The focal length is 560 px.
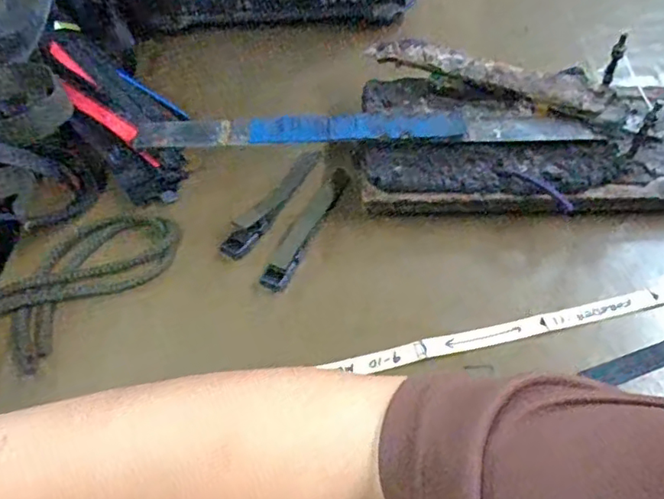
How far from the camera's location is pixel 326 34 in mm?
700

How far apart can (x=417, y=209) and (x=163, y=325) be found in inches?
9.29

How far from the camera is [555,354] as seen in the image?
43.5cm

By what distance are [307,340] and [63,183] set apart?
275mm

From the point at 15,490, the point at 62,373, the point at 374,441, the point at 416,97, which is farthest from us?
the point at 416,97

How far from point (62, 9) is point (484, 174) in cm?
45.8

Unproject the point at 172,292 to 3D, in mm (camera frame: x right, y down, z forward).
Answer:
(-136, 37, 483)

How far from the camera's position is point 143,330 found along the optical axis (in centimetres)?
46.2

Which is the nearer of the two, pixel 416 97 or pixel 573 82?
pixel 573 82

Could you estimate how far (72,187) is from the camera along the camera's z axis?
532 millimetres

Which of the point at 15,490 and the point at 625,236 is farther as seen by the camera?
the point at 625,236

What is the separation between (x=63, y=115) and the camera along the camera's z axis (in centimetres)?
52.5

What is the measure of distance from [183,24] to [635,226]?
1.745 feet

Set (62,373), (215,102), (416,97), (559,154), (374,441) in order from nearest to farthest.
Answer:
(374,441) < (62,373) < (559,154) < (416,97) < (215,102)

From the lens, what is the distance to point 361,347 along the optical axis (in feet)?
1.500

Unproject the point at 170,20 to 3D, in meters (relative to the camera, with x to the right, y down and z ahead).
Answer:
(-0.187, -0.264, 0.653)

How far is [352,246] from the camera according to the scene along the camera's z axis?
49.2cm

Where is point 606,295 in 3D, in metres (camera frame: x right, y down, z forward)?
(0.226, 0.038, 0.455)

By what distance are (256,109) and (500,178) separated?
14.52 inches

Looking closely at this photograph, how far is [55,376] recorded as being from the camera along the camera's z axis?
17.44 inches

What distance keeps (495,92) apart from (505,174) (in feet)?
0.260

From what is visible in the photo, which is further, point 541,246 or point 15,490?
point 541,246

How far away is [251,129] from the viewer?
20.28 inches
